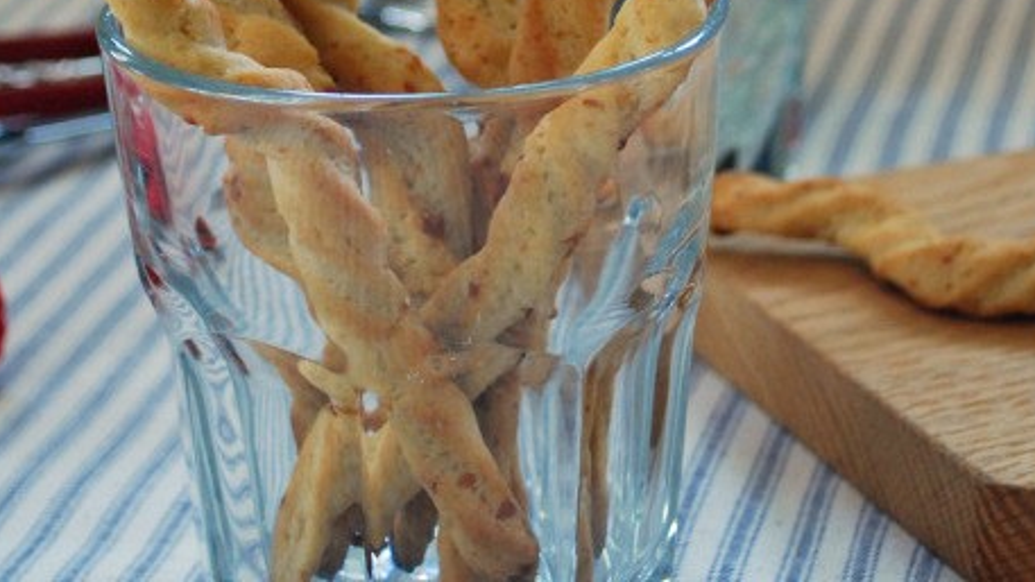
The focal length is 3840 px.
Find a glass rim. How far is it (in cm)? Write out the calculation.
Pixel: (435, 98)
Endpoints: (112, 64), (714, 41)
Size in pixels = sqrt((714 - 112)^2 + (64 - 41)^2) = 602 px
True size: about 8.2 cm
Depth = focal length * true size / size in pixels = 3840 * 8.2 / 602 = 52.3 cm
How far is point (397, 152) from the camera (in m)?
0.513
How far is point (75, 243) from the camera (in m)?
0.754
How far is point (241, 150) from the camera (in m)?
0.521
